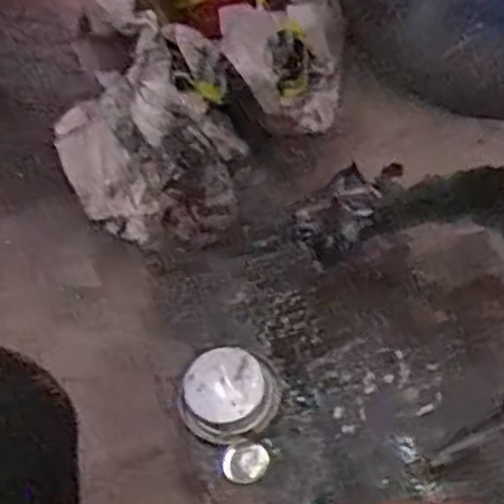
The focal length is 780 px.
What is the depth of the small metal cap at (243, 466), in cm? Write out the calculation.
Opposite edges: (221, 461), (270, 461)
Actual size ≈ 4.7 cm
Size in pixels = 270 - 221 = 49 px
Depth = focal length × actual size / size in pixels = 780 × 4.7 / 49 = 74.8 cm
